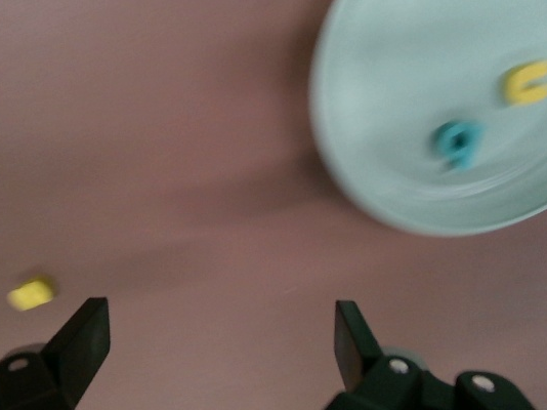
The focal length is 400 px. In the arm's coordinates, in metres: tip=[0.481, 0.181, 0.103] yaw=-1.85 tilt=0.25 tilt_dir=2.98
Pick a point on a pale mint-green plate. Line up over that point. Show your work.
Pale mint-green plate: at (452, 2)
Going straight down, the gripper lands at: (228, 197)
Offset right in the image ≈ 0.131 m
Offset up in the image ≈ 0.121 m
Image right, in the arm's axes = (cos(yaw), sin(yaw)) = (cos(-1.85), sin(-1.85)) = (-0.276, -0.961)
Image up, in the arm's axes = (-sin(yaw), cos(yaw)) = (0.961, -0.276)
Move = offset right × image right + offset up × image up = 0.131 × (-0.276, -0.961) + 0.121 × (0.961, -0.276) = (0.080, -0.159) m
New position = tip + move = (0.481, 0.181) + (0.080, -0.159) = (0.561, 0.022) m
Distance to move = √(0.080² + (-0.159)²) = 0.178 m
Lined up before the move (within 0.02 m)? 0.178 ≥ 0.02, so no
